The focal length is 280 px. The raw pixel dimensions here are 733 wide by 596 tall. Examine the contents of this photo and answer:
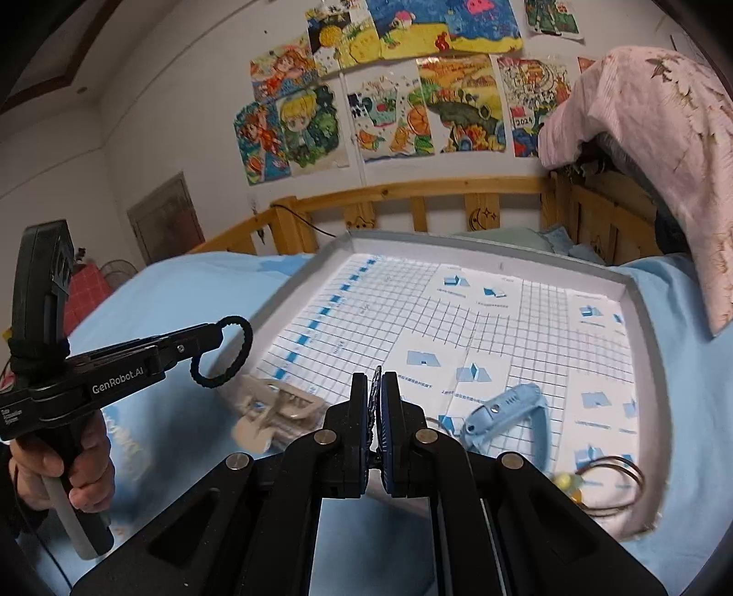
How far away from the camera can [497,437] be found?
157mm

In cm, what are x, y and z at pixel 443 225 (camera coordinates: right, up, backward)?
(26.7, 30.2, -95.9)

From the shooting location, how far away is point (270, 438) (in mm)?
156

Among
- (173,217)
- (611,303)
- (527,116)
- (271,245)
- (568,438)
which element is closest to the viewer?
(568,438)

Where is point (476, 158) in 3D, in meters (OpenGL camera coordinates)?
(0.366, 0.514, -0.813)

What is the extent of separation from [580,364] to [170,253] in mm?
2130

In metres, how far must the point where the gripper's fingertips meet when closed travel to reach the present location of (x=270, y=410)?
0.073

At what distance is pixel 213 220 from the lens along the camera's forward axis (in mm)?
1302

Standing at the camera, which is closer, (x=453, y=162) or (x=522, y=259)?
(x=522, y=259)

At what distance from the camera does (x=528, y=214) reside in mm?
830

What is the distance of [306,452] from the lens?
0.222ft

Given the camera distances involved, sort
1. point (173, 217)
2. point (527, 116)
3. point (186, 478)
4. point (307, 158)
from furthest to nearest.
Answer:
1. point (173, 217)
2. point (307, 158)
3. point (527, 116)
4. point (186, 478)

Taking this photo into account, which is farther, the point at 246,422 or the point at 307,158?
the point at 307,158

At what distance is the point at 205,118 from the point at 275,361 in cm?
141.2

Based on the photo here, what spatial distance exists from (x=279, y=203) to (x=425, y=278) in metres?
0.942

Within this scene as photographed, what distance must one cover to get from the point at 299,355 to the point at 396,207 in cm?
84.7

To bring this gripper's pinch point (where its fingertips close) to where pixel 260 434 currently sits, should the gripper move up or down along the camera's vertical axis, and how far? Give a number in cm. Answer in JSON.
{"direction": "down", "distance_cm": 4.4}

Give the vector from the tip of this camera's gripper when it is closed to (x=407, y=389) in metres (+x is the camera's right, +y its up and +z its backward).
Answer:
(0.028, -0.023, -0.075)

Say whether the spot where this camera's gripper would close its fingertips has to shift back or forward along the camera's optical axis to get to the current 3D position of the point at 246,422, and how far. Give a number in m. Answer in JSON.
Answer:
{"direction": "forward", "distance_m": 0.037}

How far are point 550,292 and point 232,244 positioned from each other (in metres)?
0.901

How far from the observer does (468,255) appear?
292 millimetres

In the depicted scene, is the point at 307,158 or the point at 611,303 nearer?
the point at 611,303

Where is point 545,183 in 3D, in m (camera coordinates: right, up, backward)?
(0.586, 0.418, -0.731)

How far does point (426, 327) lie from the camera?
24.5cm

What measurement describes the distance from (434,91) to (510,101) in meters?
0.258

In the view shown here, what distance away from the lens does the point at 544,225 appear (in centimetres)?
81.0

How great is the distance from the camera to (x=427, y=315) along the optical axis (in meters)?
0.255
